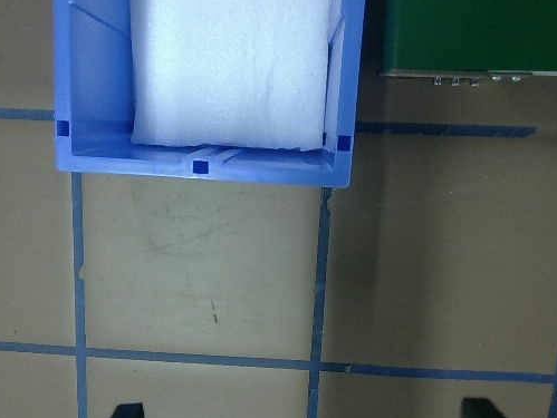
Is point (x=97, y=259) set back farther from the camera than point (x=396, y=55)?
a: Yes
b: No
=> a: Yes
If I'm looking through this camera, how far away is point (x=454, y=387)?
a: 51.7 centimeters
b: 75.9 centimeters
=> a: 51.7 centimeters
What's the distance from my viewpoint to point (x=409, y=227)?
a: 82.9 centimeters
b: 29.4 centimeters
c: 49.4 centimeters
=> c: 49.4 centimeters
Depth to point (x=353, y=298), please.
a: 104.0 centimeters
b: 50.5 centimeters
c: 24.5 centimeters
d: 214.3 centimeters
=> b: 50.5 centimeters
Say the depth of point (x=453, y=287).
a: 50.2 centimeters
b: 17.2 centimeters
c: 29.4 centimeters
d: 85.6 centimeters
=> a: 50.2 centimeters
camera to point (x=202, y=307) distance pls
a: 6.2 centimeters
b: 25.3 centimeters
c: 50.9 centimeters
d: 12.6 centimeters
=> c: 50.9 centimeters
